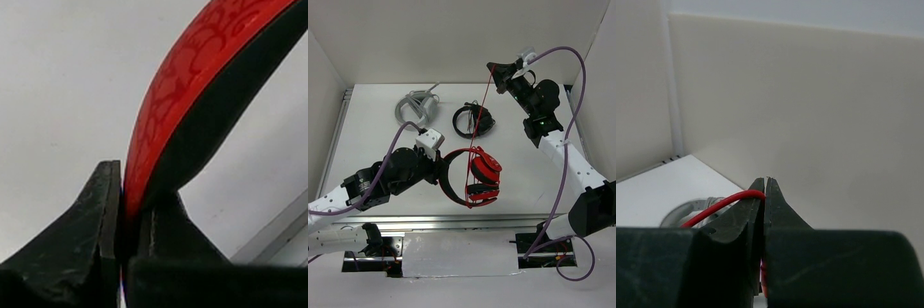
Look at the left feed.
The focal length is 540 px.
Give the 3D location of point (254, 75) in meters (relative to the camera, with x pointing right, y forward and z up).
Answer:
(0.020, 0.106, 0.016)

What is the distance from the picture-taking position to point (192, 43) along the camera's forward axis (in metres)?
0.11

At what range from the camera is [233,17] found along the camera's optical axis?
10.5 centimetres

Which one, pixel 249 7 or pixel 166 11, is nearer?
pixel 249 7

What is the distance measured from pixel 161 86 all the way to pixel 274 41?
2.6 centimetres

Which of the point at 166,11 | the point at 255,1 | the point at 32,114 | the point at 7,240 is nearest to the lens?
the point at 255,1

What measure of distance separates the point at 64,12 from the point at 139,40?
69mm

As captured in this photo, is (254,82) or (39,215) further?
(39,215)

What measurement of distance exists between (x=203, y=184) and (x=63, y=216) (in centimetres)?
34.5

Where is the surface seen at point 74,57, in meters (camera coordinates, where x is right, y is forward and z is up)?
(-0.068, 0.457, 0.083)

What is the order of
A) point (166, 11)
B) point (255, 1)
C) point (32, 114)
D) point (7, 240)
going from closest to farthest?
point (255, 1) < point (7, 240) < point (32, 114) < point (166, 11)

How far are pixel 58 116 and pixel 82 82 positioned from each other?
37 millimetres

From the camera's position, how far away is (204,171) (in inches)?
17.68

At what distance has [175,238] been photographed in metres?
0.09

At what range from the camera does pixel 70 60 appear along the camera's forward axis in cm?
45.6

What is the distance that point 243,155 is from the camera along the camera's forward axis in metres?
0.46

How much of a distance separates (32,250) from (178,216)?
3.0 cm

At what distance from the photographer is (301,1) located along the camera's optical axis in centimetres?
9.8

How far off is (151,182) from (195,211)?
0.33 m

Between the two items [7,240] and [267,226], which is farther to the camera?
[267,226]

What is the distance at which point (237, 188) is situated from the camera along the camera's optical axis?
44.9 centimetres

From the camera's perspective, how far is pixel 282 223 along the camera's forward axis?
0.45m

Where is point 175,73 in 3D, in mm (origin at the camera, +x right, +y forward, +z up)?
(5, 112, 17)
